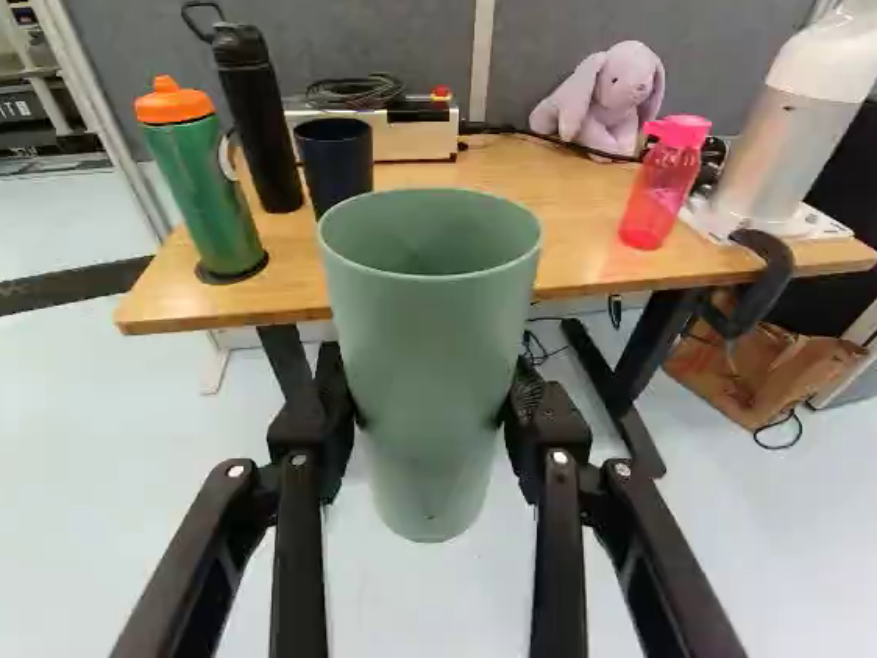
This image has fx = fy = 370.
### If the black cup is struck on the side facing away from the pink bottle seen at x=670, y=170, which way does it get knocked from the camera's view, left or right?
right

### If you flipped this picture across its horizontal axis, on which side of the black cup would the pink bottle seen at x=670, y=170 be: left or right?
right

